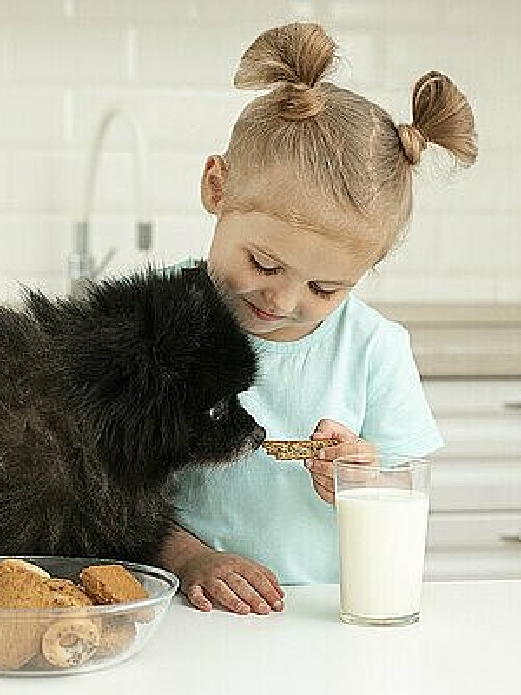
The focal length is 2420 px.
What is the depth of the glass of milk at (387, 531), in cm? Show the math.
Edge pixels: (381, 456), (381, 626)
Physical size: about 13.2 cm
Size in pixels = 626 - 456 = 170 px
Depth = focal length * physical size / size in pixels = 2420 * 13.2 / 170 = 187.9 cm
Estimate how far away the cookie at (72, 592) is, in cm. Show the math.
Edge pixels: (46, 581), (93, 605)
Physical size: about 3.7 cm
Size in pixels = sqrt((93 - 46)^2 + (605 - 581)^2) = 53 px
Depth = focal length * physical size / size in pixels = 2420 * 3.7 / 53 = 168.9 cm
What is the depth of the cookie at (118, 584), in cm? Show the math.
Edge pixels: (81, 586), (141, 581)
Physical size: about 4.4 cm
Size in pixels = sqrt((141 - 81)^2 + (586 - 581)^2) = 60 px
Depth = focal length * physical size / size in pixels = 2420 * 4.4 / 60 = 177.5 cm
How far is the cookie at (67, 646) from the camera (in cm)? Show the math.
Edge pixels: (40, 643), (100, 643)
Physical size: about 4.2 cm
Size in pixels = 100 - 40 = 60 px
Depth = focal length * physical size / size in pixels = 2420 * 4.2 / 60 = 169.4 cm
